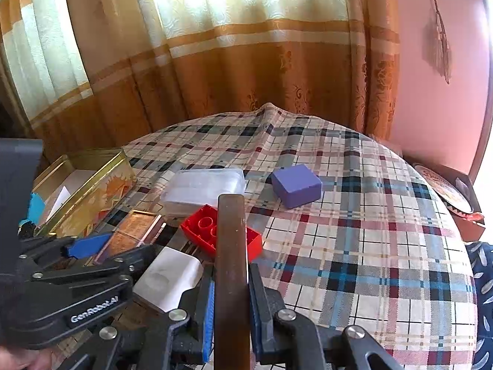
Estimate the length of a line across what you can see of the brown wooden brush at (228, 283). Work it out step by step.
True size ≈ 1.5 cm
Edges: (215, 283), (247, 283)
Size in pixels = 247 − 215 = 32 px
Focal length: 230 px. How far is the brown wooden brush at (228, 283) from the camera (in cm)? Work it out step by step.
Depth = focal length × true size ÷ size in pixels = 230 × 1.5 ÷ 32 = 10.8 cm
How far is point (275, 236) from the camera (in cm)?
18.9
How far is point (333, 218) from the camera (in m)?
0.19
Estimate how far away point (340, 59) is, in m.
0.42
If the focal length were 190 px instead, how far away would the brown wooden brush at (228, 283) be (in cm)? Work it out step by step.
Depth = focal length × true size ÷ size in pixels = 190 × 1.5 ÷ 32 = 8.9 cm
